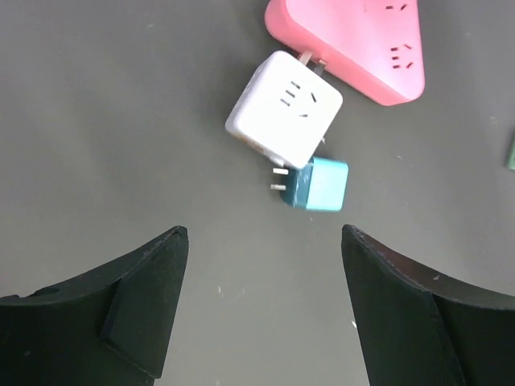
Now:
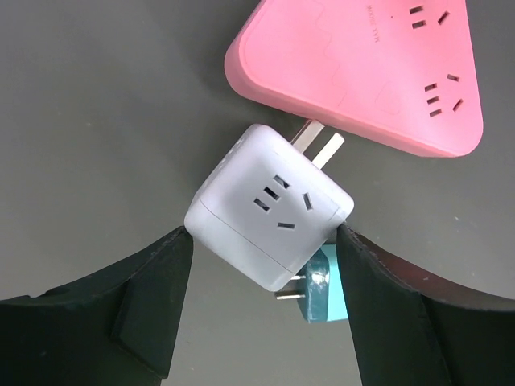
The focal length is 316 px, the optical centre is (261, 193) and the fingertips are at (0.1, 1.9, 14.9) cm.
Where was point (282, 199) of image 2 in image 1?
[297, 97]
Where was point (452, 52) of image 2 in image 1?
[408, 30]
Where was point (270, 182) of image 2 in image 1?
[289, 86]
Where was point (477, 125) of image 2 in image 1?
[420, 81]
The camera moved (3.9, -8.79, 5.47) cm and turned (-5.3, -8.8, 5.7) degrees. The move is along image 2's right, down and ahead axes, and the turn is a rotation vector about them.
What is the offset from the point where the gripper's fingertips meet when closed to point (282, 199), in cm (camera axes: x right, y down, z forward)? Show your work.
Same point in image 1: (297, 97)
Lens distortion: small
Corrected for the turn = (297, 97) rotated by (5.3, 8.8, -5.7) degrees = (338, 55)
Disparity in y = 55 − 199 = -144 px
Pixels from centre = 55 − 193 = -138 px
Depth = (focal length × move down − pixels from centre × move ahead) ÷ disparity = (316 × (-8.79) − (-138) × 5.47) ÷ (-144) = (-2777.64 − (-754.86)) ÷ (-144) = -2022.78 ÷ (-144) = 14.0 cm
Right of the camera = (x − centre x) × depth ÷ focal length = (282 − 261) × 14.0 ÷ 316 = 0.9 cm
Down from the camera = (y − centre y) × depth ÷ focal length = (199 − 193) × 14.0 ÷ 316 = 0.3 cm
From the fingertips = (right, down, depth) − fingertips = (0.9, 0.3, 14.0) − (0.1, 1.9, 14.9) = (0.8, -1.6, -0.9) cm
Between the fingers? maybe
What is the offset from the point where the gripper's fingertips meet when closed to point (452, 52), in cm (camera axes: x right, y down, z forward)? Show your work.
Same point in image 1: (408, 30)
Lens distortion: small
Corrected for the turn = (408, 30) rotated by (5.3, 8.8, -5.7) degrees = (462, -45)
Disparity in y = -45 − 52 = -97 px
Pixels from centre = -45 − 193 = -238 px
Depth = (focal length × move down − pixels from centre × move ahead) ÷ disparity = (316 × (-8.79) − (-238) × 5.47) ÷ (-97) = (-2777.64 − (-1301.86)) ÷ (-97) = -1475.78 ÷ (-97) = 15.2 cm
Right of the camera ≈ 9.3 cm
Down from the camera ≈ -6.9 cm
From the fingertips = (right, down, depth) − fingertips = (9.3, -6.9, 15.2) − (0.1, 1.9, 14.9) = (9.2, -8.8, 0.3) cm
Between the fingers? no
